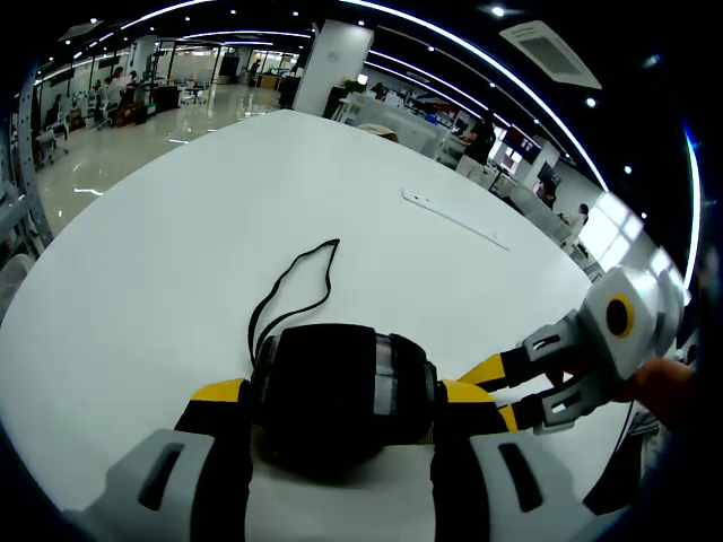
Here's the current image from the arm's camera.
camera depth of the point at (260, 312) ... 171 mm
distance camera to the point at (331, 76) ... 3975 mm
camera-to-point at (183, 351) distance ... 129 mm
the point at (174, 197) z distance from camera ... 227 mm
camera-to-point at (238, 351) distance ... 147 mm
distance between the point at (441, 270) and the point at (238, 351) ... 260 mm
depth to the point at (441, 270) ... 303 mm
estimated depth of the point at (458, 337) ... 227 mm
